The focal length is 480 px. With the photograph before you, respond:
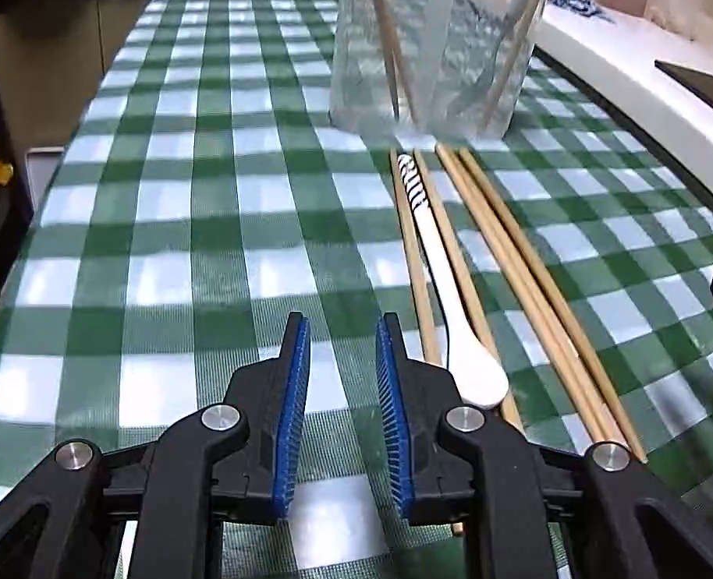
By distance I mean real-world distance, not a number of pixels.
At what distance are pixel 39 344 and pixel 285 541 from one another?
12.9 cm

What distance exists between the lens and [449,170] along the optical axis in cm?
30.1

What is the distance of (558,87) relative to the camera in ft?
1.495

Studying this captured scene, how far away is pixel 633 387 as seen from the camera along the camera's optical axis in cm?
20.2

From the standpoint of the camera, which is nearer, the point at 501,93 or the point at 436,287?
the point at 436,287

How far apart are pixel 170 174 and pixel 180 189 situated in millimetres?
18

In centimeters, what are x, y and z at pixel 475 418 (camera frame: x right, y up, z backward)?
(2.1, -2.4, -8.4)

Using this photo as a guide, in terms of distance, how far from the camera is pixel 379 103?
1.023ft

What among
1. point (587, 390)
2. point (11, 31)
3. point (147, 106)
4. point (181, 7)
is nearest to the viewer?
point (587, 390)

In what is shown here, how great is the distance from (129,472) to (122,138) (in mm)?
275

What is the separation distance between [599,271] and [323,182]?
0.173m

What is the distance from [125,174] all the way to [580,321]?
0.268 metres

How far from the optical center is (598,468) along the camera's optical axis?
0.230ft

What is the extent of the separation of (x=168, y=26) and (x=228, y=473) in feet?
1.717

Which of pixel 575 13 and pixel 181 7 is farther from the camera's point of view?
pixel 575 13

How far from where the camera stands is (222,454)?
77 mm

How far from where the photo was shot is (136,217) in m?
0.235

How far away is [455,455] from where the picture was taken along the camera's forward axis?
0.081 meters

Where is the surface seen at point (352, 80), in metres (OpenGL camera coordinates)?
(-0.002, 0.139, -0.299)

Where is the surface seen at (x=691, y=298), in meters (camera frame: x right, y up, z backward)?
(0.210, -0.015, -0.249)

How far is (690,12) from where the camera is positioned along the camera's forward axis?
2.120 feet

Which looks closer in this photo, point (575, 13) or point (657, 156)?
point (657, 156)

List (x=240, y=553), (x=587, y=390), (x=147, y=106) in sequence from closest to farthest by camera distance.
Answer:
(x=240, y=553)
(x=587, y=390)
(x=147, y=106)
